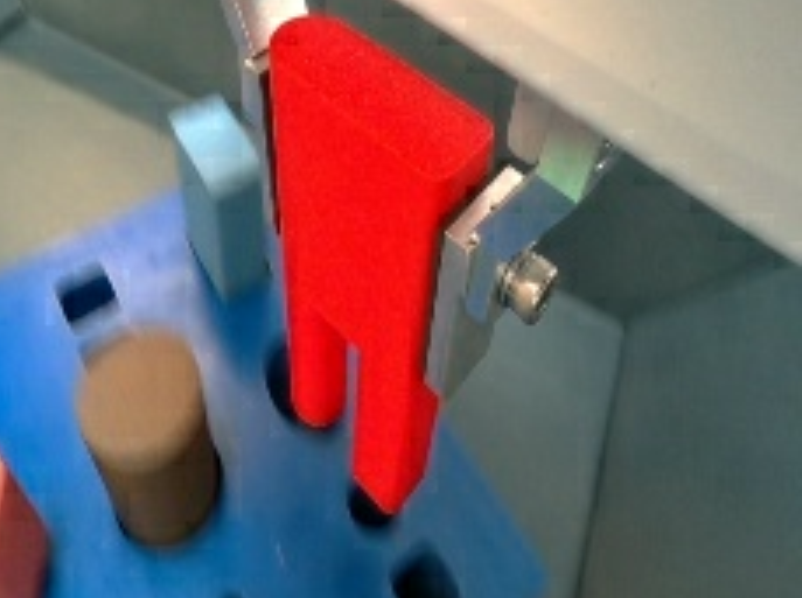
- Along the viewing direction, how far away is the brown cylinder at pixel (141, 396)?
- 177 mm
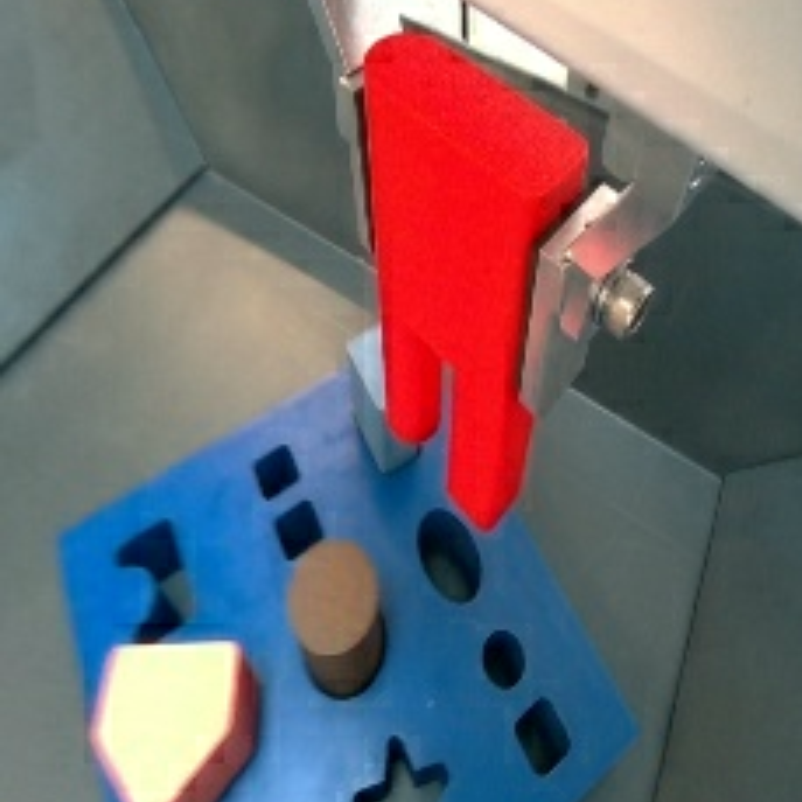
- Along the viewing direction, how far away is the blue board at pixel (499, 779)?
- 259 mm
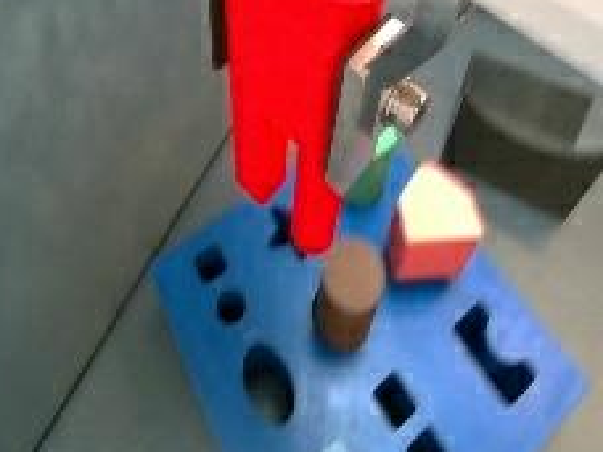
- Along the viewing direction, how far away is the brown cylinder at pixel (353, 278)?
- 264 mm
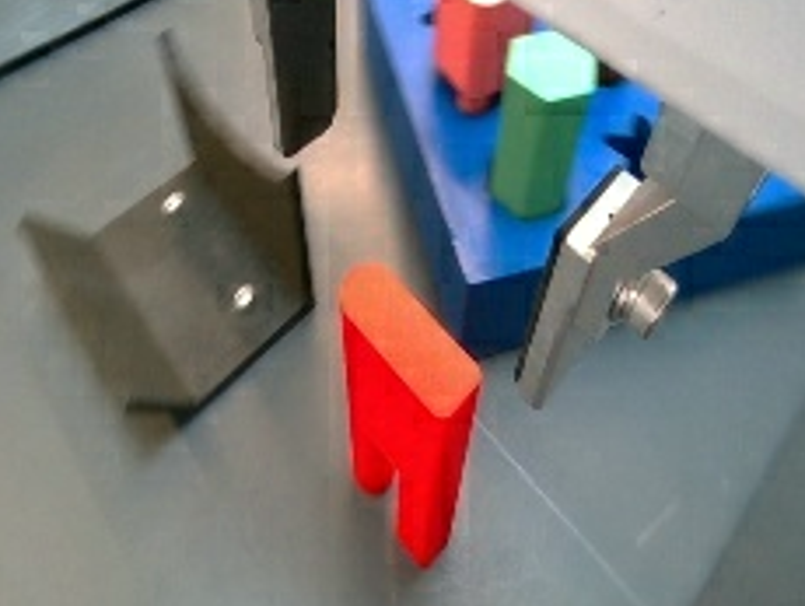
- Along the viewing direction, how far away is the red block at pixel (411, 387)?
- 167 mm
